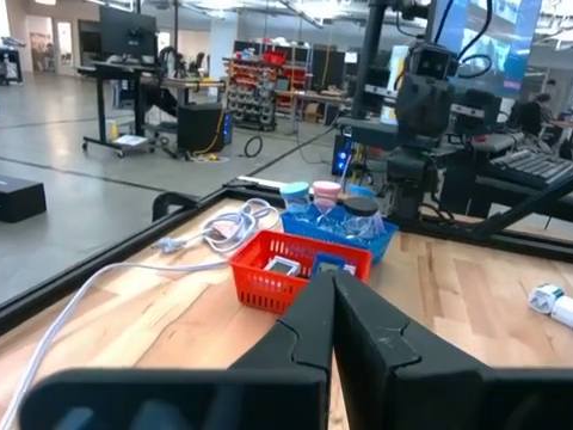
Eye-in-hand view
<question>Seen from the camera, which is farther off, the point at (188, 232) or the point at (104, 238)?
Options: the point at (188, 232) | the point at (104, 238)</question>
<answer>the point at (104, 238)</answer>
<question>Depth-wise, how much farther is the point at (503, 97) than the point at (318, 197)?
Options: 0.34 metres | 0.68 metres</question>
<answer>0.68 metres</answer>
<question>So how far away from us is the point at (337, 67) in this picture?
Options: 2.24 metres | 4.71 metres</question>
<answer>4.71 metres</answer>
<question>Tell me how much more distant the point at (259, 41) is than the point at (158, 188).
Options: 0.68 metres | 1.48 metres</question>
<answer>1.48 metres</answer>
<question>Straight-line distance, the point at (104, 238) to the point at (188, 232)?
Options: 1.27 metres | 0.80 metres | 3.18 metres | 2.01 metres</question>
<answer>2.01 metres</answer>
